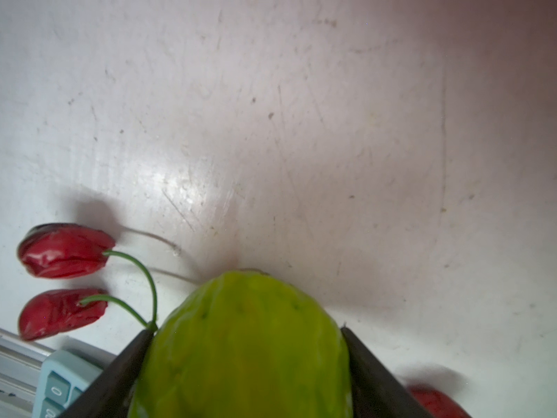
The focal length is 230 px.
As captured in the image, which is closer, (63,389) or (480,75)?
(480,75)

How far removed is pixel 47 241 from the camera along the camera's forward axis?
80 mm

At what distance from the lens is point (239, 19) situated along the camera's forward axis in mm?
74

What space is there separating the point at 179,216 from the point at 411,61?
0.323 feet

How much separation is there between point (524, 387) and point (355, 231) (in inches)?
4.37

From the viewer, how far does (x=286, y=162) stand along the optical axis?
9.0cm

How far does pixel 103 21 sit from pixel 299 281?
120mm

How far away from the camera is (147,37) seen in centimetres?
7.4

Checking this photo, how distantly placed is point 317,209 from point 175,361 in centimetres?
6.8

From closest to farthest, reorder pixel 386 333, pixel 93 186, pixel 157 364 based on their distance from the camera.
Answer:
pixel 157 364
pixel 93 186
pixel 386 333

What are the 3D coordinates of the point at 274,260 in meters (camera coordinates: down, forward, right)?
(0.022, 0.106, -0.003)

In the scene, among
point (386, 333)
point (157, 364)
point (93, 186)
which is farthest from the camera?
point (386, 333)

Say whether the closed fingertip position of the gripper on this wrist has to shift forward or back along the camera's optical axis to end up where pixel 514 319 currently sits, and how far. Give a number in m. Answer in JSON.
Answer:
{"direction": "forward", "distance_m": 0.021}

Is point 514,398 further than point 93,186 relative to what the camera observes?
Yes

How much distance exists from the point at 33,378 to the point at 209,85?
221mm

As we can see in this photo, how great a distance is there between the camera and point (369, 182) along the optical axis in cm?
9.3

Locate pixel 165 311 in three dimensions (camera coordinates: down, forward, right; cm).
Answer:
(5.1, 11.7, -6.0)

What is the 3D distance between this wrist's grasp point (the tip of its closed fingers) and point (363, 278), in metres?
0.057

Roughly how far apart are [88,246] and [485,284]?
0.539 ft

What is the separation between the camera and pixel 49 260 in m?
0.081

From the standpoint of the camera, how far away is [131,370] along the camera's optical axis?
68mm

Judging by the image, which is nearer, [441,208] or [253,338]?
[253,338]

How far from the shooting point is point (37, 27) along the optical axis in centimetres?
7.2

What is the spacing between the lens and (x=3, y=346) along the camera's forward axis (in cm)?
13.2

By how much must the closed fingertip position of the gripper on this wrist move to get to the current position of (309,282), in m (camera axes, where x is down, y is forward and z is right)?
(-0.019, 0.016, 0.028)

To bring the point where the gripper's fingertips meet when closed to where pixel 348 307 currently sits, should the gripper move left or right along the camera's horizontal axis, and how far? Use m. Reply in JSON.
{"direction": "right", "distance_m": 0.046}

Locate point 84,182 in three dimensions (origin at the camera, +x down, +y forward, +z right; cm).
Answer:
(-1.1, 9.2, -8.6)
